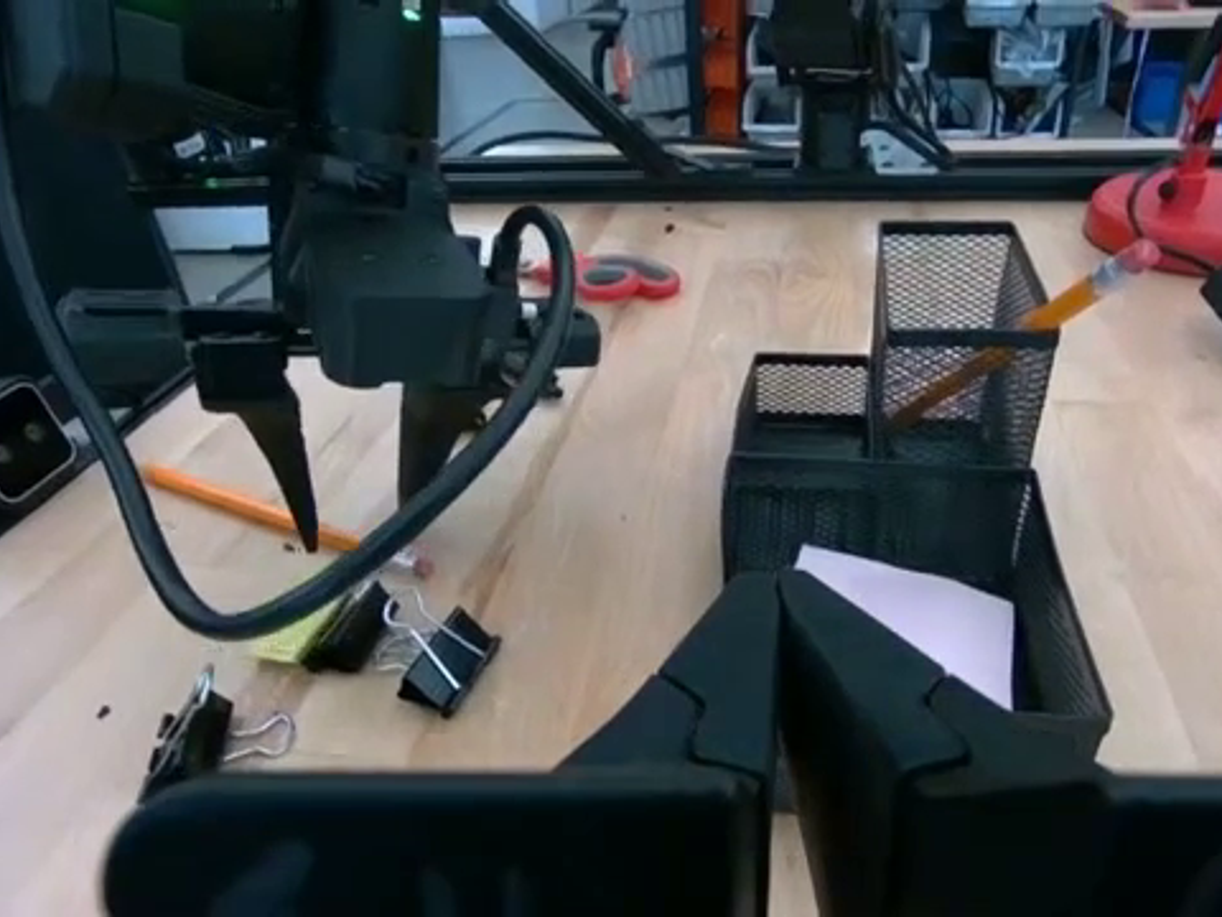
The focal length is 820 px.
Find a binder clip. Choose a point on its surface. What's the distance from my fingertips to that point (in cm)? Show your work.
Where the fingertips would meet: at (768, 600), depth ~ 10.9 cm
Binder clip: at (449, 663), depth ~ 27.9 cm
Ahead = object depth - fingertip depth = 27.9 - 10.9 = 17.0 cm
Right of the fingertips ~ -9.2 cm
Down from the fingertips ~ 5.1 cm
Total distance = sqrt(ahead**2 + right**2 + down**2) = sqrt(17.0**2 + (-9.2)**2 + 5.1**2) = 20.0 cm
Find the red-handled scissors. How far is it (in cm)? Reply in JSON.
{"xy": [614, 276], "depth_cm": 53.5}
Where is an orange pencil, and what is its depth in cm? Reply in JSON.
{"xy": [994, 355], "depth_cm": 25.9}
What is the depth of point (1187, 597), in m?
0.297
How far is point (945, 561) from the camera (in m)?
0.295
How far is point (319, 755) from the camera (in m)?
0.261
